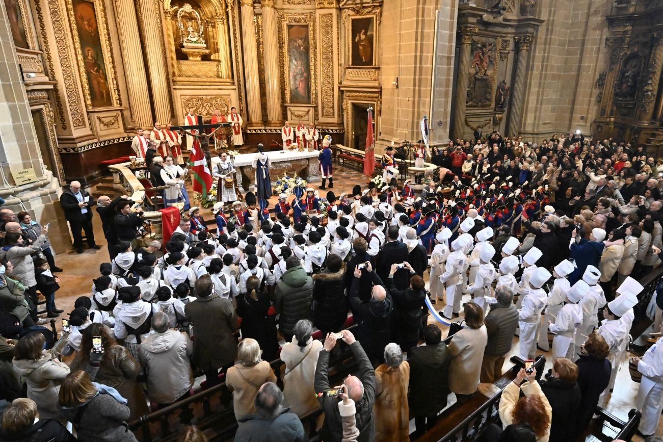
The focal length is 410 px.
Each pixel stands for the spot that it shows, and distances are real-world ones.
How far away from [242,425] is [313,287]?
2179 millimetres

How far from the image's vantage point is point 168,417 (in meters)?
4.25

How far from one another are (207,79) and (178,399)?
547 inches

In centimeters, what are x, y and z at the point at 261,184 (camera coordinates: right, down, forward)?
(-175, -98, 1082)

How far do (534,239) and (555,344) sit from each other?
2121 mm

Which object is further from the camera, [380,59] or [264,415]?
[380,59]

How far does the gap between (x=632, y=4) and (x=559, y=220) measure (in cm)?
1345

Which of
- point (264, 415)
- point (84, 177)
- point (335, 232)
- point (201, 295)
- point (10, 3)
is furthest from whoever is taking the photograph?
point (84, 177)

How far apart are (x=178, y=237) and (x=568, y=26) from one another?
17704 mm

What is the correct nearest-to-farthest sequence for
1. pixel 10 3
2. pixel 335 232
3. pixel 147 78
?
pixel 335 232
pixel 10 3
pixel 147 78

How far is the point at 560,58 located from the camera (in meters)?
16.0

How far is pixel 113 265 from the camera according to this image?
6.53 meters

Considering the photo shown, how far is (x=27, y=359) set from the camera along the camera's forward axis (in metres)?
3.17

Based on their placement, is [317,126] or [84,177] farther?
[317,126]

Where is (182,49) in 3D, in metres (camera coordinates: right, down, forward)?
(-5.36, -6.33, 15.38)

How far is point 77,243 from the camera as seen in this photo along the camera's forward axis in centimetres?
868

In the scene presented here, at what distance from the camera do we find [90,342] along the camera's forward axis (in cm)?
364

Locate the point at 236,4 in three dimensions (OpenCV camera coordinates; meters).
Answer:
(-3.48, -8.19, 15.44)

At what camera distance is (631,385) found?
15.5 ft

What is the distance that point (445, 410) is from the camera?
425 cm

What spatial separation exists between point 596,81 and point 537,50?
9.34 ft

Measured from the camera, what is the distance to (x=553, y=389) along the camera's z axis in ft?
9.89

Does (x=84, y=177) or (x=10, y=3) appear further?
(x=84, y=177)
